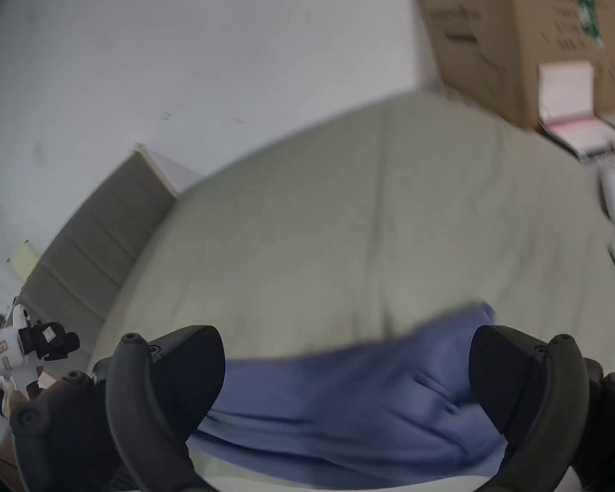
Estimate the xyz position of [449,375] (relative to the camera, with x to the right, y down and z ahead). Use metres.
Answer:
(0.147, 0.147, 0.214)

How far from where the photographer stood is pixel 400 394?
22.6cm

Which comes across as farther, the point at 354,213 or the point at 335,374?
the point at 354,213

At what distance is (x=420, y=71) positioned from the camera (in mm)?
784

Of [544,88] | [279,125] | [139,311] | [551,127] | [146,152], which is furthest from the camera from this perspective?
[146,152]

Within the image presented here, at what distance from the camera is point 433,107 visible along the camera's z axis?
2.200 ft

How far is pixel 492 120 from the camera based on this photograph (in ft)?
1.559

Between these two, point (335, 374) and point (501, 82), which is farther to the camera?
point (501, 82)

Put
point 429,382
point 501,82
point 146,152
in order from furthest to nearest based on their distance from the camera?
1. point 146,152
2. point 501,82
3. point 429,382

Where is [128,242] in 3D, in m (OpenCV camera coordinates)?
(-0.825, 0.007, 0.948)

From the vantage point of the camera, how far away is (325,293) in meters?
0.398

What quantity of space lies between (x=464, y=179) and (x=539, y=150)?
211mm

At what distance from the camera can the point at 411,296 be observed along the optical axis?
1.044 feet

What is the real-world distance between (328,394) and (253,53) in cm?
113.3

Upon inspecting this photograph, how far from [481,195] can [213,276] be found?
0.618 m

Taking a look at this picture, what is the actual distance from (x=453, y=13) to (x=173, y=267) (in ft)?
3.944

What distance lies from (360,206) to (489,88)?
53.9 cm

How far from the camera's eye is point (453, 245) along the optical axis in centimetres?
33.1

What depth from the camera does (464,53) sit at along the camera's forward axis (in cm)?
49.6

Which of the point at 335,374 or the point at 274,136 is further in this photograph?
the point at 274,136

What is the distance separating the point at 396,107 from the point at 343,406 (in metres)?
0.951

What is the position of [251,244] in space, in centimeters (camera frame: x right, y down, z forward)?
(-13.9, -0.2, 60.4)

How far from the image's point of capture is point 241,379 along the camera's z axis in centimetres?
35.7
